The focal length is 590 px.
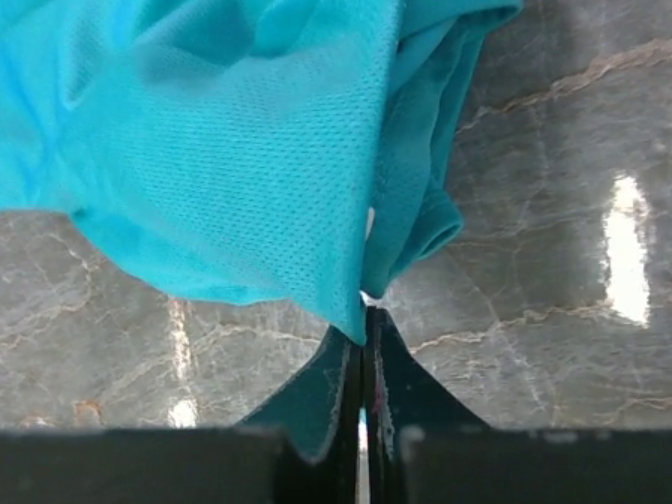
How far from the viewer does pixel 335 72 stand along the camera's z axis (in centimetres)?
11.5

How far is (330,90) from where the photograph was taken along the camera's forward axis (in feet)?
0.367

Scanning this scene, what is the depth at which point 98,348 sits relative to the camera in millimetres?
253

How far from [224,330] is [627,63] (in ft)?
0.551

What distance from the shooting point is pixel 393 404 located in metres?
0.086

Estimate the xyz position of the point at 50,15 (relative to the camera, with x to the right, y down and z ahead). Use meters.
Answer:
(-0.095, -0.079, 0.198)

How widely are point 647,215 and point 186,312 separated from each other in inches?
6.65

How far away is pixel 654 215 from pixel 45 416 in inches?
10.25

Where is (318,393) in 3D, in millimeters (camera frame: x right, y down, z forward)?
(-3, 22, 91)

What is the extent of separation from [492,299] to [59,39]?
0.163 meters

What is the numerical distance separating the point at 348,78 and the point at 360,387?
0.057 metres

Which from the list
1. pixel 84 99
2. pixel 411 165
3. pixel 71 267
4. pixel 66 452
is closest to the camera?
pixel 66 452

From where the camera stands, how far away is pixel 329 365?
0.104 metres

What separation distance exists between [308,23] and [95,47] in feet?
0.269

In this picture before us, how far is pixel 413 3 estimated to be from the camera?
137mm

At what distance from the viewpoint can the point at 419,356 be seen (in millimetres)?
204

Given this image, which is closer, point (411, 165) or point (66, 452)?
point (66, 452)

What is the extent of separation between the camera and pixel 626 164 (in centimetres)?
17.1

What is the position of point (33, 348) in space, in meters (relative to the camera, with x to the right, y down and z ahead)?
(-0.133, 0.043, 0.266)

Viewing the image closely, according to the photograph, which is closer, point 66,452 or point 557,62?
point 66,452

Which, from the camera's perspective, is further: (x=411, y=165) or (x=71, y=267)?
(x=71, y=267)

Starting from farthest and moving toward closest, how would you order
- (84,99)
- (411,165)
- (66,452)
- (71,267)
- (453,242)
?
(71,267) > (453,242) > (84,99) > (411,165) > (66,452)

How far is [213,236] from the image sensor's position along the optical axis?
0.129m
